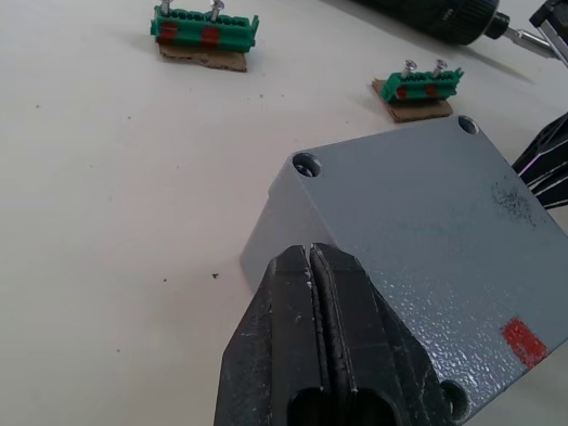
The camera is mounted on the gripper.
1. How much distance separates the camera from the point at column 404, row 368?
about 0.062 m
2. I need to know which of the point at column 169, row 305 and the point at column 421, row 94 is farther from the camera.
the point at column 421, row 94
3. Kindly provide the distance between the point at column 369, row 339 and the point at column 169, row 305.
about 0.083 m
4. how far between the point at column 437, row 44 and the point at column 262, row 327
about 0.263 m
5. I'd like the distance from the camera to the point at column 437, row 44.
about 0.277 m
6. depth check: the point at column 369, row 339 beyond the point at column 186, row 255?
no
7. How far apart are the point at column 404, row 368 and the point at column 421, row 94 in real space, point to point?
about 0.190 m
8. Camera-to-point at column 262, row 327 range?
about 0.069 m
